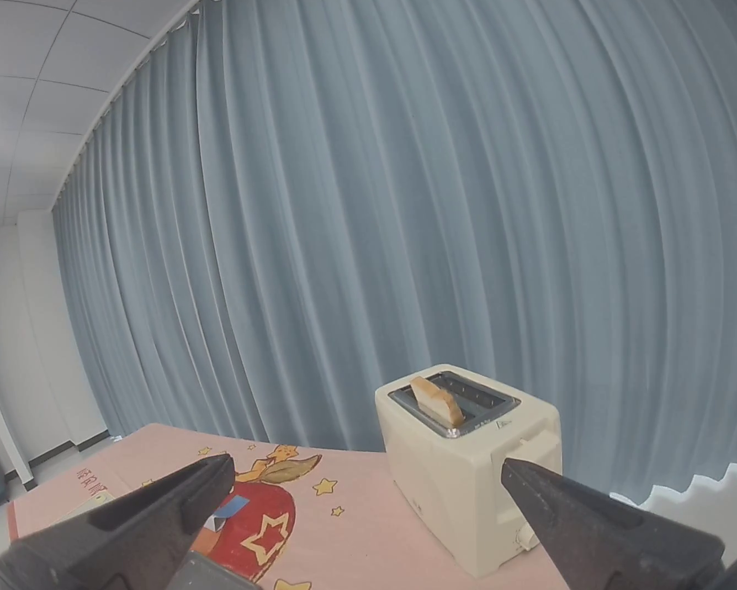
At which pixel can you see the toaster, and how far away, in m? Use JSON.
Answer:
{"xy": [464, 470], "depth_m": 0.203}

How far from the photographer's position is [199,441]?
641mm

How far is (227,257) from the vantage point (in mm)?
1155

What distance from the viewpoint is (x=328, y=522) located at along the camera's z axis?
32.4 cm

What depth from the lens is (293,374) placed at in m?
1.146

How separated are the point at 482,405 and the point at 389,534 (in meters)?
0.205

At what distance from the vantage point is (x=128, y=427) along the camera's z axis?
2116mm

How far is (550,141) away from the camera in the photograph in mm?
702

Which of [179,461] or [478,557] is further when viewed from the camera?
[179,461]

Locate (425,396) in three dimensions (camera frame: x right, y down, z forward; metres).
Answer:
(0.061, 0.109, 0.292)

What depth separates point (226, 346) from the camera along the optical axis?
124.5cm

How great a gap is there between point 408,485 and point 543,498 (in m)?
0.305

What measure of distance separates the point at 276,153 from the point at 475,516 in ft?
3.827

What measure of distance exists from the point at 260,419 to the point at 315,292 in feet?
2.338

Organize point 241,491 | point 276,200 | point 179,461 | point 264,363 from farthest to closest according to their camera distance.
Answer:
point 264,363 → point 276,200 → point 179,461 → point 241,491

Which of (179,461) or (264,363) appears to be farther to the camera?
(264,363)

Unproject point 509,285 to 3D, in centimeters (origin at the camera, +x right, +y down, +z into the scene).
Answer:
(43.0, -3.3, 82.6)

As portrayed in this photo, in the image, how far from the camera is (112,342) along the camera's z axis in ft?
6.154
